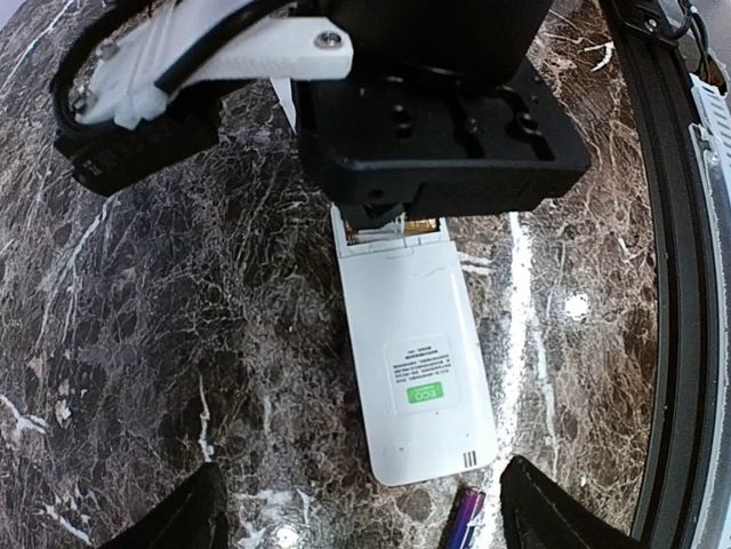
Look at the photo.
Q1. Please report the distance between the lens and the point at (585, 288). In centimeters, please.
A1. From the viewpoint of this photo, the point at (585, 288) is 18.5cm away.

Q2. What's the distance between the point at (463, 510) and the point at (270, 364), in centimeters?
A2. From the point at (463, 510) to the point at (270, 364) it is 11.5cm.

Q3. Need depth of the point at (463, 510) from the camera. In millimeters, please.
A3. The point at (463, 510) appears at a camera distance of 153mm.

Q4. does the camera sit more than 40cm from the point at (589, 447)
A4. no

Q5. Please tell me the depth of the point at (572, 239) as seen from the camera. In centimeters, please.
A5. In this image, the depth of the point at (572, 239) is roughly 19.3cm.

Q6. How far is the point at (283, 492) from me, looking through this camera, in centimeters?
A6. The camera sees the point at (283, 492) at a depth of 16.4cm.

